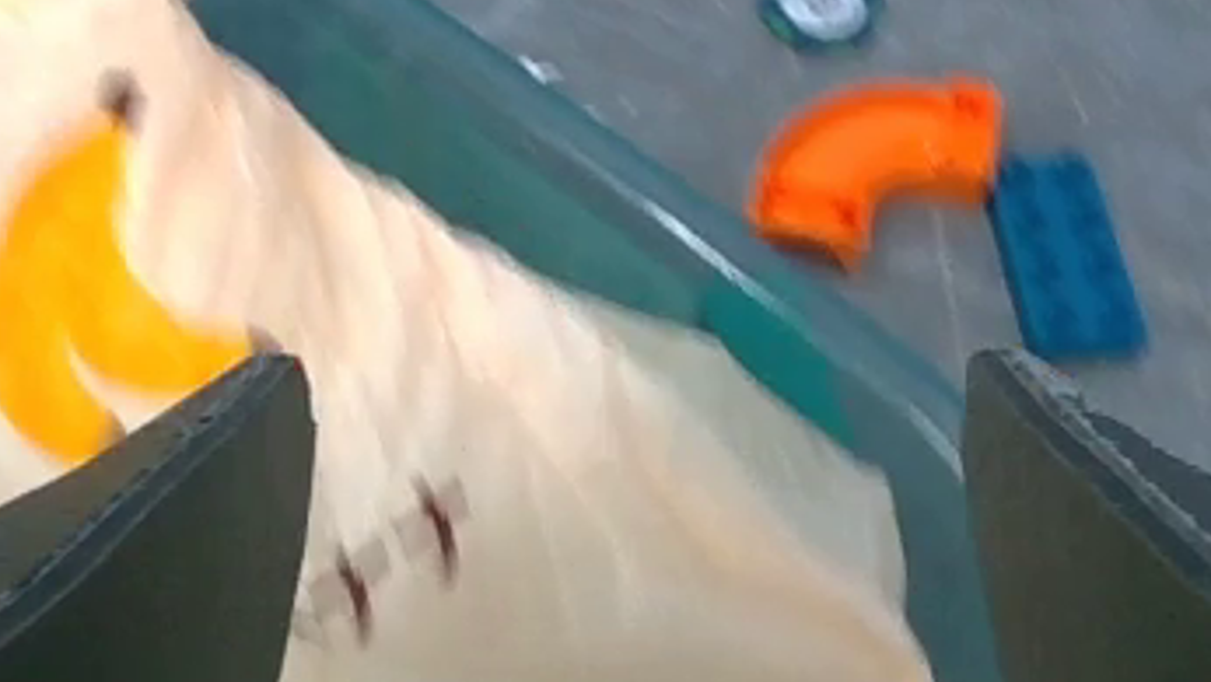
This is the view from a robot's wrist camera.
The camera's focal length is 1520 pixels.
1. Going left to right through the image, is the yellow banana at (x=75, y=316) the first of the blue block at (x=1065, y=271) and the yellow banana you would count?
yes
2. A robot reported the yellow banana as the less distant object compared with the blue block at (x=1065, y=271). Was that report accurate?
yes
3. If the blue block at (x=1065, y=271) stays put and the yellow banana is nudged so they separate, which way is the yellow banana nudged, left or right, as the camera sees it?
left
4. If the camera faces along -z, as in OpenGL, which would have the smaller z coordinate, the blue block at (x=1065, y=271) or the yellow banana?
the blue block
